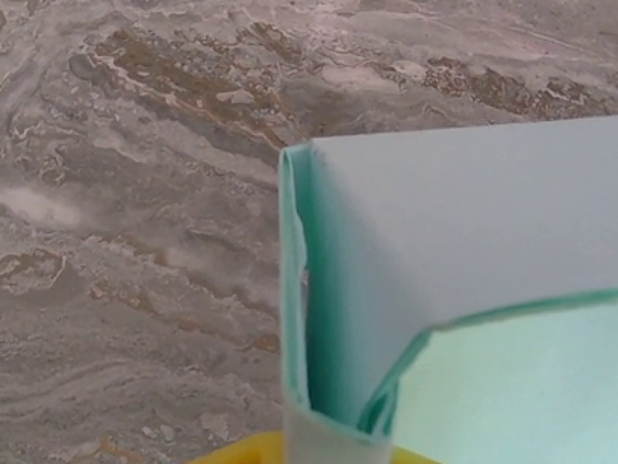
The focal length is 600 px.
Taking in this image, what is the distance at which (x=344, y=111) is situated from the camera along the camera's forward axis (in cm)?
27.8

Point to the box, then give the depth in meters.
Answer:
(541, 214), 0.079 meters

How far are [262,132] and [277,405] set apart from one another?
0.118 m

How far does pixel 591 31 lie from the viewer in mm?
358

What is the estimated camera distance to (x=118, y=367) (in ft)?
0.647

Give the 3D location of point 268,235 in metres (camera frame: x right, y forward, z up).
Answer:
(-0.016, 0.236, -0.002)

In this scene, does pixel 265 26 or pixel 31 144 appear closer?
pixel 31 144

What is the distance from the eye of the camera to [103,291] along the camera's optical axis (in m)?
0.209

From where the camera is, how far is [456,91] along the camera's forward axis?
0.994ft

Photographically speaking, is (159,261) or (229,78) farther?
(229,78)

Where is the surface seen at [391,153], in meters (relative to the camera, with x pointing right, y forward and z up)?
(0.013, 0.097, 0.013)

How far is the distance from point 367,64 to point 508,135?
20.6cm

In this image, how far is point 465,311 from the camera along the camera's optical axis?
0.199 ft

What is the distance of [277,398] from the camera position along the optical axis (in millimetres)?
204

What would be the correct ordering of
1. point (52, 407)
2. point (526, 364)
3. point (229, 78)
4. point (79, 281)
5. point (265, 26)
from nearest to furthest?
point (526, 364)
point (52, 407)
point (79, 281)
point (229, 78)
point (265, 26)

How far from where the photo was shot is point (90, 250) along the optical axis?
0.215m

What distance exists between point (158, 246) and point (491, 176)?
15.8 cm

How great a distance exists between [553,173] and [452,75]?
0.233 meters
